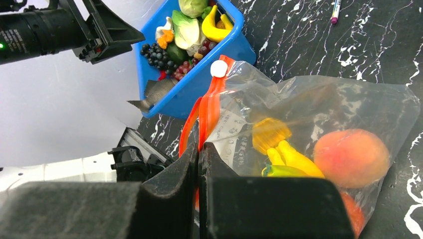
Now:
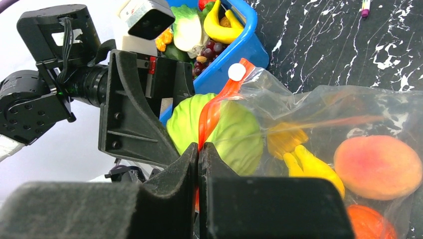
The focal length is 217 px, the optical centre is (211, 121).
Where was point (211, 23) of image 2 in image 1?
[208, 25]
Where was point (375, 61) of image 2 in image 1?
[340, 60]
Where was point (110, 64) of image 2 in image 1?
moved
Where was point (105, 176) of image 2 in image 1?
[108, 152]
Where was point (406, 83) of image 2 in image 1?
[361, 78]
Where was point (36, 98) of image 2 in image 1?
moved
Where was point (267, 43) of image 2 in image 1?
[256, 44]
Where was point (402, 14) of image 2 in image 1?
[362, 22]
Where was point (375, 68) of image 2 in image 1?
[339, 65]
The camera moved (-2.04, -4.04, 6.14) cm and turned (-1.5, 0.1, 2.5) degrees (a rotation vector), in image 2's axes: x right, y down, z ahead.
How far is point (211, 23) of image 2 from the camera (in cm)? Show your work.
Same point in image 1: (208, 25)
Lens distortion: small
With the camera's turn undone = (208, 25) rotated by (1.5, -0.1, -2.5) degrees = (203, 18)
Parallax in x = 203 − 211 = -8 px, too small to triangulate
Depth ≈ 47.8 cm
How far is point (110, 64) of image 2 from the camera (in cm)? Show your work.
Same point in image 1: it moved, so can't triangulate
Depth ≈ 18.9 cm
